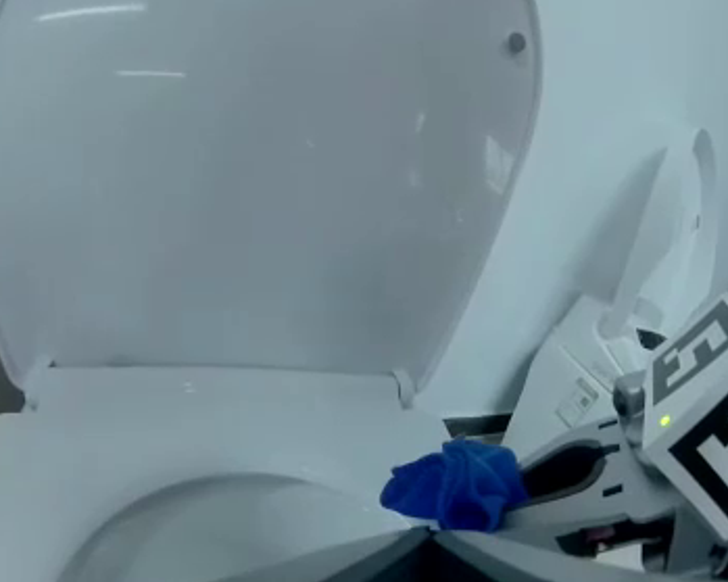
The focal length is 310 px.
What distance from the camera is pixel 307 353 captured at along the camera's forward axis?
0.251 meters

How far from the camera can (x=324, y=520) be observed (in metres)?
0.249

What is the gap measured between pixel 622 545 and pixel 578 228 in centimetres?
65.7

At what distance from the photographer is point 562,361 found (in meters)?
0.618

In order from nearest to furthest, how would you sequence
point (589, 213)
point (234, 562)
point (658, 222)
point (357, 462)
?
point (357, 462) < point (234, 562) < point (658, 222) < point (589, 213)

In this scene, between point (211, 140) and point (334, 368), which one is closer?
point (211, 140)

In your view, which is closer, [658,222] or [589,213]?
[658,222]

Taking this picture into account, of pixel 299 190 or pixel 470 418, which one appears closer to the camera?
pixel 299 190

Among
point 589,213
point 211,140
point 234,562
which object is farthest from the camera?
point 589,213

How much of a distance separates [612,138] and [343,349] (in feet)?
2.242

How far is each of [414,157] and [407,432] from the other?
0.209 metres

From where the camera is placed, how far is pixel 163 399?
0.651 ft

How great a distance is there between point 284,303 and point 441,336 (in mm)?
140

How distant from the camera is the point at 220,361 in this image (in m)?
0.232

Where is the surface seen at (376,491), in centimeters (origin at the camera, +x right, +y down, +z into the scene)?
(0.5, 13.8, 19.0)

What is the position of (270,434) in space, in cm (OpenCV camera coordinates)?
(-6.9, 9.7, 20.4)

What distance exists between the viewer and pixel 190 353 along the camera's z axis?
8.78 inches

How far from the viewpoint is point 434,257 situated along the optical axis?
24.7 centimetres

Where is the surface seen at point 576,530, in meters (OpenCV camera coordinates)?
(0.101, 0.112, 0.100)

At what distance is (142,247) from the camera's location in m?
0.188

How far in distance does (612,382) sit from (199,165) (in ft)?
2.286

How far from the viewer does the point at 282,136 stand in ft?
0.629

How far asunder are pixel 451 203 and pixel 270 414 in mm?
204
